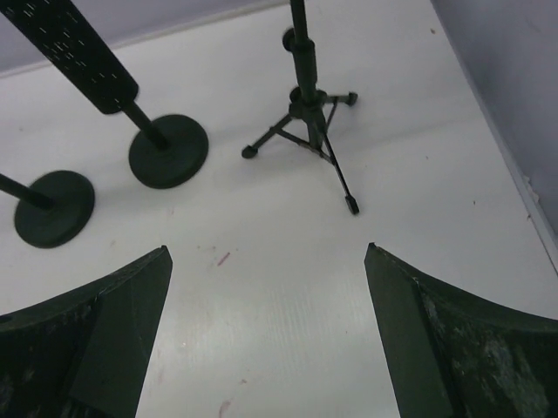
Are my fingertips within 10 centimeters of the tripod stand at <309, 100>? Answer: no
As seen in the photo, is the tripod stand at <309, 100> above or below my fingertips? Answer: above
